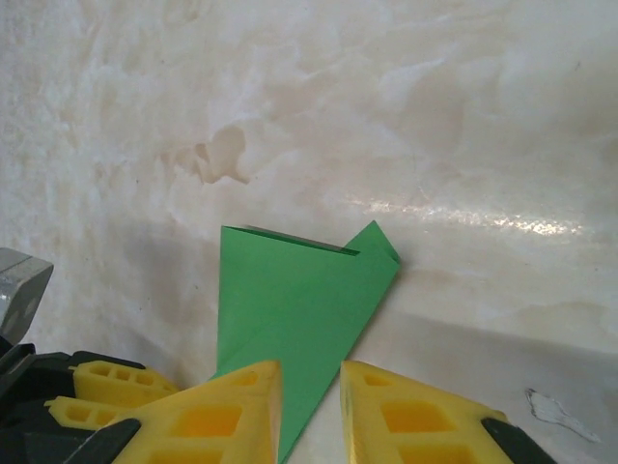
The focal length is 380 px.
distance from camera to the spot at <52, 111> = 34.6 cm.
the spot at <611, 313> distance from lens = 9.0 cm.
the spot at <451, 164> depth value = 11.3 cm.
